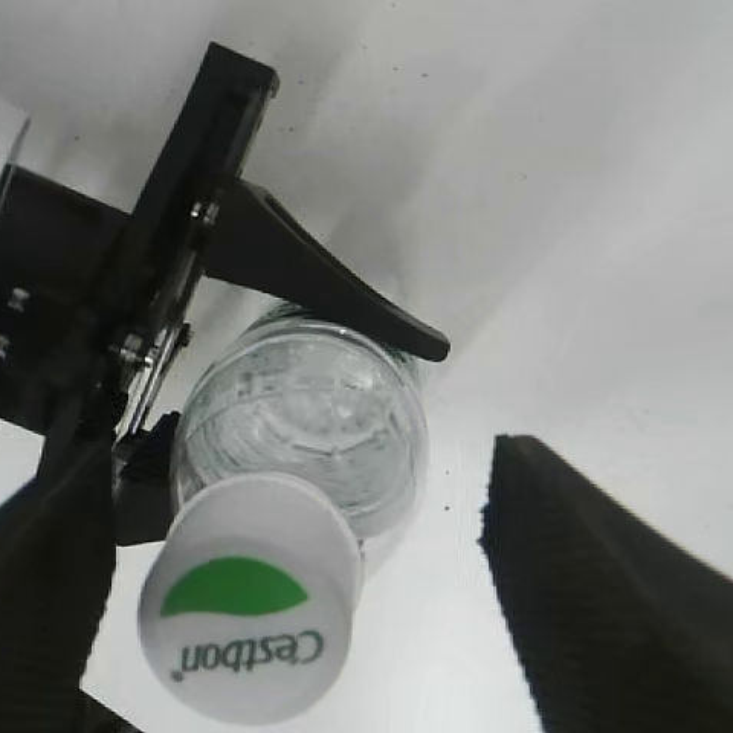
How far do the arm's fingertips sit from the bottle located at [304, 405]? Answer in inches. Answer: Around 2.1 inches, I'd say.
